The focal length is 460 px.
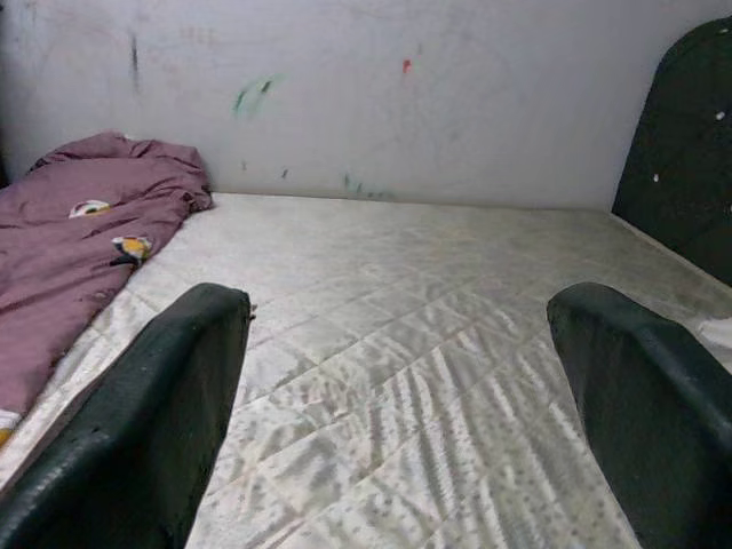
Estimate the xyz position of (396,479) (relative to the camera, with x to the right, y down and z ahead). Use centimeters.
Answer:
(3.2, 23.5, 52.3)

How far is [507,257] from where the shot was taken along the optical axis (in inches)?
42.81

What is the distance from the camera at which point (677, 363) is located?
6.8cm

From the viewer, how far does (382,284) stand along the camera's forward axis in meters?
0.929

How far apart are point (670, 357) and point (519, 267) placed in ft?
3.354

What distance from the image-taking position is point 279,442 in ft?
1.839

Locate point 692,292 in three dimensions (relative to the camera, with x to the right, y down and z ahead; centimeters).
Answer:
(69.9, 4.7, 100.3)

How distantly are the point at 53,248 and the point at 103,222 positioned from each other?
0.455 ft

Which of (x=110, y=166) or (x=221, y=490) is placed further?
(x=110, y=166)

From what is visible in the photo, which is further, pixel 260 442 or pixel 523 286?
pixel 523 286

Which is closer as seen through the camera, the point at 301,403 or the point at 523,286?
the point at 301,403

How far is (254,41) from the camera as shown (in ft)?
3.977

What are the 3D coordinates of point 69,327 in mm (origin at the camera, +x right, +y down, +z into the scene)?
(-458, 88, 712)

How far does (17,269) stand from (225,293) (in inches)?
36.62

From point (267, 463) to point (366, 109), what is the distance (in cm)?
102.5

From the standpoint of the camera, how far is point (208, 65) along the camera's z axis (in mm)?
1228

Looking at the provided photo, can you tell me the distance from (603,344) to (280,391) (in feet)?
1.954

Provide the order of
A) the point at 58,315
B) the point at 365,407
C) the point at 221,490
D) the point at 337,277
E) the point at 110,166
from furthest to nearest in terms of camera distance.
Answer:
the point at 110,166 > the point at 337,277 > the point at 58,315 > the point at 365,407 > the point at 221,490

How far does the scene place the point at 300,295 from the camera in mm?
866

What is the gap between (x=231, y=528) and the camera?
1.512ft

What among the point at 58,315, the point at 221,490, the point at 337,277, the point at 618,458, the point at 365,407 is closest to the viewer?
the point at 618,458

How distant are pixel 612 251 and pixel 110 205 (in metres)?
1.232

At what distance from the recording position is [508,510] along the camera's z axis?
0.498 metres
